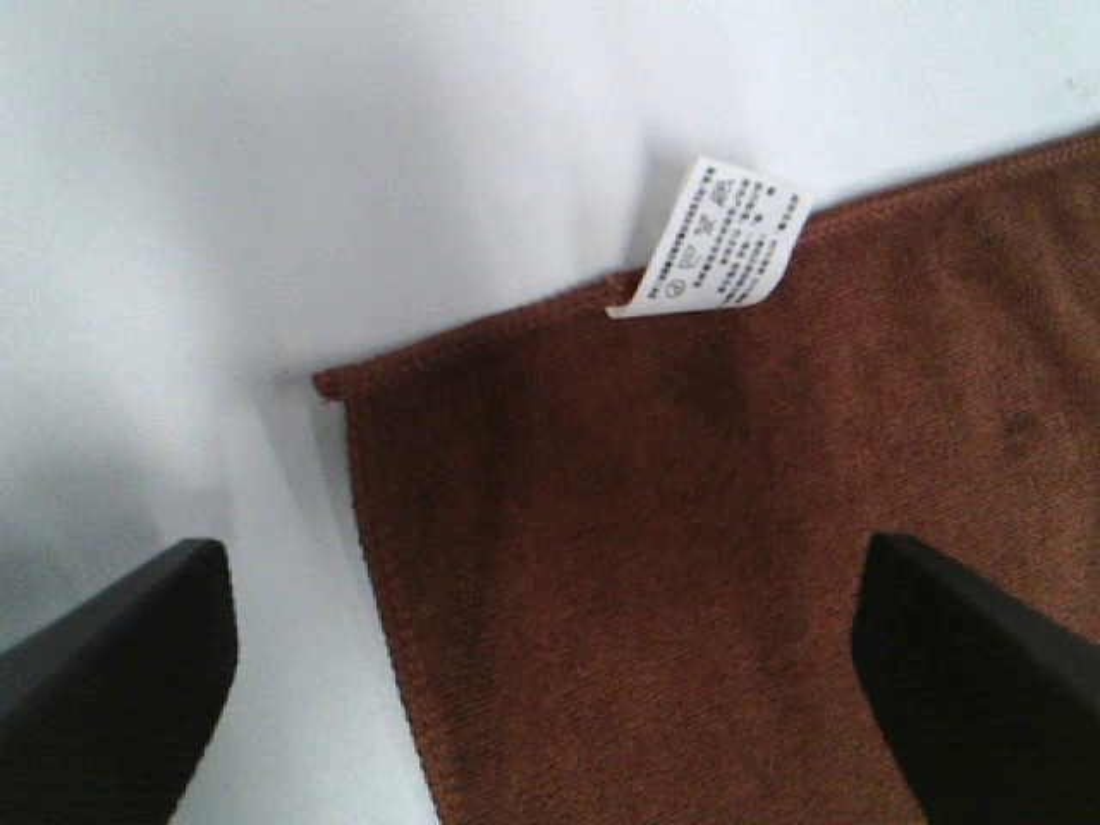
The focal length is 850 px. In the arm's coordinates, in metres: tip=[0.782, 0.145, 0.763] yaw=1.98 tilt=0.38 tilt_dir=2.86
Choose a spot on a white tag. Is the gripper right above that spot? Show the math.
White tag: pixel (734, 224)
Going straight down, the gripper lands at: (490, 530)
Error right in the image ~ 0.041 m
Error up in the image ~ 0.057 m
Image right, in the arm's axes = (cos(yaw), sin(yaw)) = (cos(1.98), sin(1.98)) = (-0.398, 0.917)
Image up, in the arm's axes = (-sin(yaw), cos(yaw)) = (-0.917, -0.398)
Move = error right * image right + error up * image up = 0.041 * (-0.398, 0.917) + 0.057 * (-0.917, -0.398) = (-0.069, 0.015) m
Target = tip + move = (0.782, 0.145) + (-0.069, 0.015) = (0.713, 0.160) m
Distance to move = sqrt((-0.069)**2 + 0.015**2) = 0.071 m
Lined up (within 0.02 m)? 0.071 >= 0.02, so no
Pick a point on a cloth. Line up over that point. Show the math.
Cloth: pixel (616, 516)
Going straight down, the gripper lands at: (490, 530)
Error right in the image ~ 0.025 m
Error up in the image ~ 0.002 m
Image right, in the arm's axes = (cos(yaw), sin(yaw)) = (cos(1.98), sin(1.98)) = (-0.398, 0.917)
Image up, in the arm's axes = (-sin(yaw), cos(yaw)) = (-0.917, -0.398)
Move = error right * image right + error up * image up = 0.025 * (-0.398, 0.917) + 0.002 * (-0.917, -0.398) = (-0.012, 0.022) m
Target = tip + move = (0.782, 0.145) + (-0.012, 0.022) = (0.770, 0.167) m
Distance to move = sqrt((-0.012)**2 + 0.022**2) = 0.025 m
Lined up already (within 0.02 m)? 0.025 >= 0.02, so no
